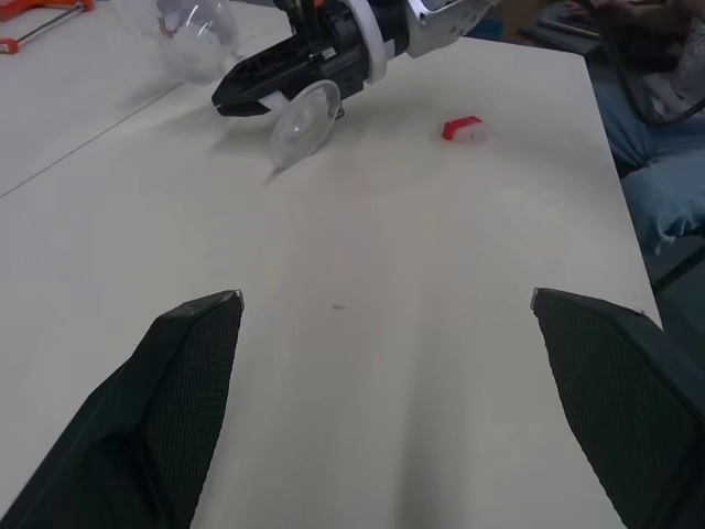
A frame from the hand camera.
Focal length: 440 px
Estimate the camera's range to point (391, 23). A rough figure will do. Spell it out. Thirty centimetres.
Estimate the camera's range to point (176, 101). A rough figure will do. Spell it out. Thirty-eight centimetres.
How far back from the lens is point (376, 477)? A rough figure will do. Spell it out. Sixteen centimetres.
How far away from the viewer does point (423, 123) sit? A rough figure will do. Spell it out. Thirty-eight centimetres.
i need the depth for point (629, 490)
A rough figure will do. Spell it out. Seven centimetres.
What's the camera depth reading for point (161, 30)? A rough figure will do. Spell it out. Thirty-three centimetres.
What is the distance between the camera and point (344, 51)? A rough figure will do. Spell it out. Thirty centimetres.
